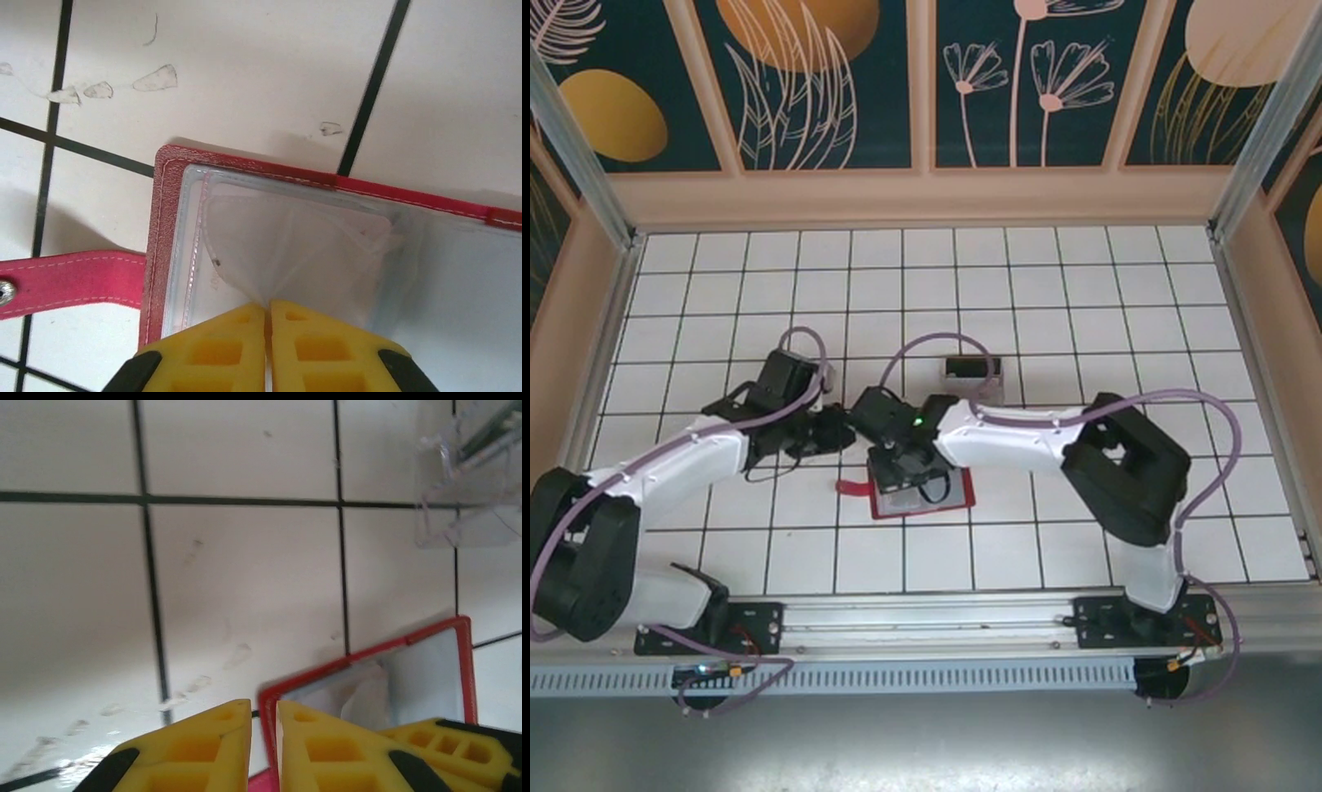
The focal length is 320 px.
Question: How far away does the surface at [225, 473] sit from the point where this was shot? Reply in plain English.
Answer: 5.6 inches.

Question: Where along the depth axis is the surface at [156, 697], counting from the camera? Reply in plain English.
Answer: About 5.3 inches.

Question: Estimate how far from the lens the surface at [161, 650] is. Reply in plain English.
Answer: The camera is 5.3 inches from the surface at [161, 650].

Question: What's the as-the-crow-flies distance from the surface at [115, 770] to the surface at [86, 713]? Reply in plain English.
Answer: About 3.1 inches.

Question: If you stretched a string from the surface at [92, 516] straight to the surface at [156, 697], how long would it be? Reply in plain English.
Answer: Roughly 3.0 inches.

